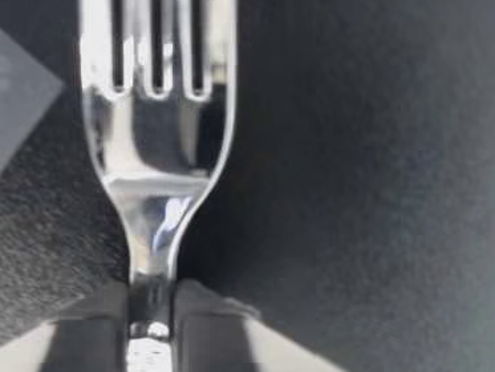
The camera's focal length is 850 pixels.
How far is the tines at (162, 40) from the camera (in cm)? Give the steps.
Real size ≈ 2.3 cm
Opposite edges: (81, 40), (234, 40)
Apparent size = 234 − 81 = 153 px
Distance = focal length × real size ÷ apparent size = 850 × 2.3 ÷ 153 = 12.8 cm
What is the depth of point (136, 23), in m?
0.125
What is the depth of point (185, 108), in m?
0.129
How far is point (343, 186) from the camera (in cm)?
15.0
